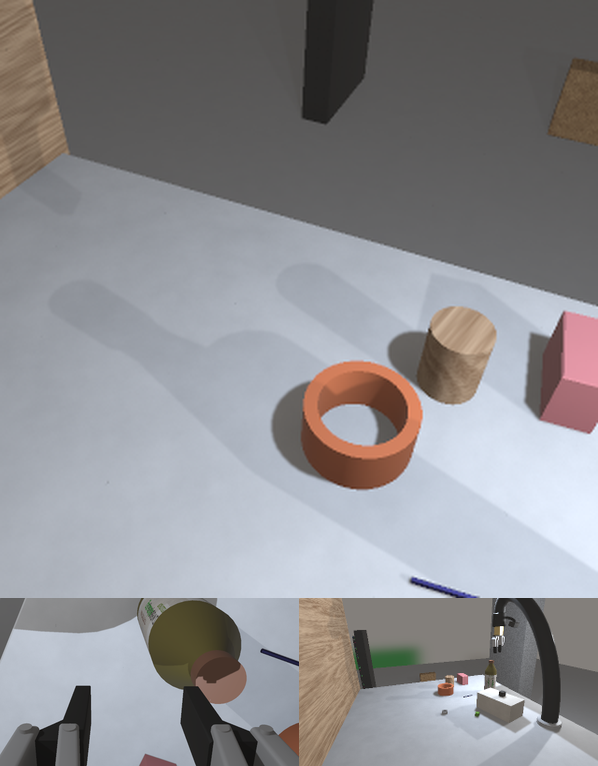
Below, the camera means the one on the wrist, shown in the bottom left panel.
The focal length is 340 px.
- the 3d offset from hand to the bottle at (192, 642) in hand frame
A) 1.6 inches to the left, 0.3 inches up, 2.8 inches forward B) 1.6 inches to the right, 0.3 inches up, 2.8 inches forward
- B) 1.6 inches to the right, 0.3 inches up, 2.8 inches forward
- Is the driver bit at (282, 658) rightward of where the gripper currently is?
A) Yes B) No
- A) Yes
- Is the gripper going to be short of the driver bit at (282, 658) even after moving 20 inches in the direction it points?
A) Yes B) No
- B) No
